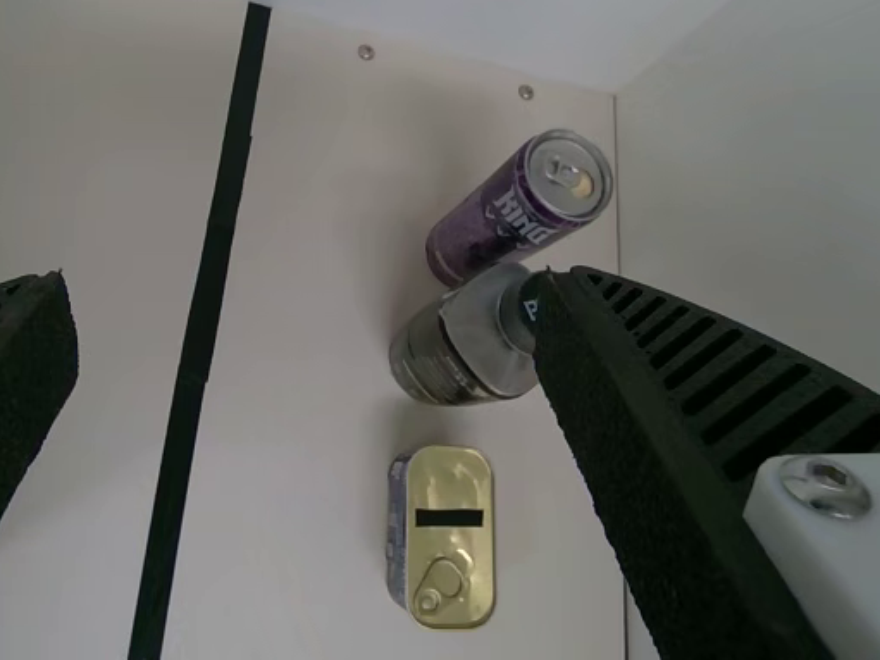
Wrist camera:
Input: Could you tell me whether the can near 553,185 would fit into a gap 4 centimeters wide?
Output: No
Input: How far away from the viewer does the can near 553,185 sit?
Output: I'd estimate 0.363 meters.
